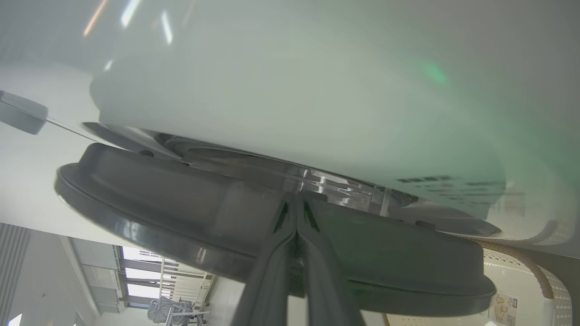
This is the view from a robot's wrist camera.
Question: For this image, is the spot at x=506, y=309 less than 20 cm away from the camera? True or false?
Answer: false

